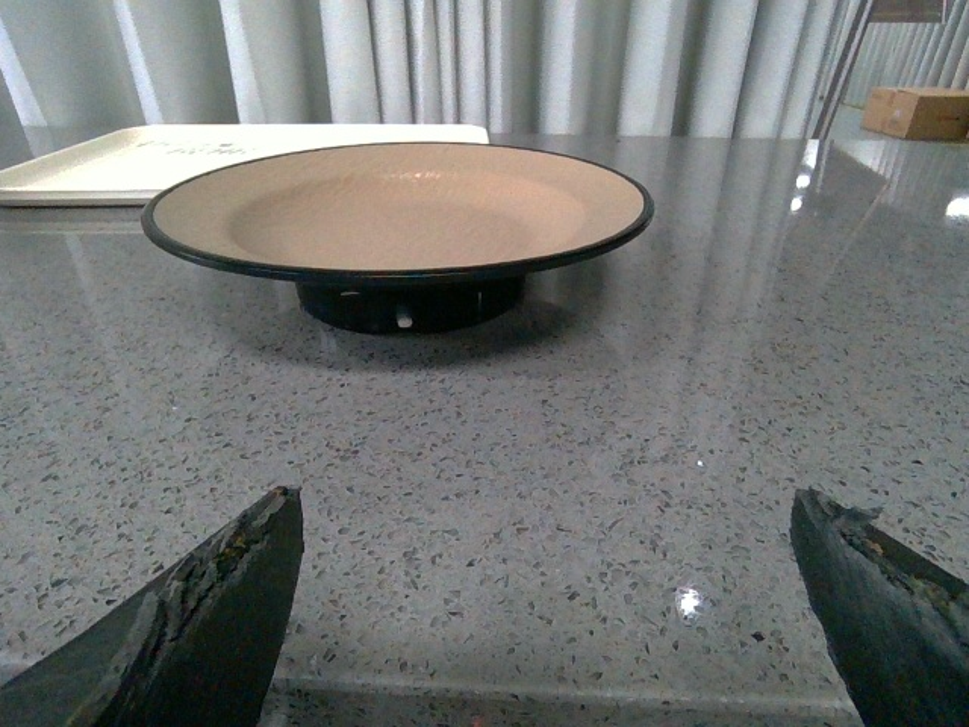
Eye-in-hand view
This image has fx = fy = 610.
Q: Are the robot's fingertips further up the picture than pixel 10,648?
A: Yes.
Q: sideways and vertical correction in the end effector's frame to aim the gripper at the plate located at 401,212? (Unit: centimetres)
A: 5.6cm to the left / 2.4cm down.
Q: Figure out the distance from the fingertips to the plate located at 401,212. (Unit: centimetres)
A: 27.2cm.
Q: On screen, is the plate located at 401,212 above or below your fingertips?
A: Above.
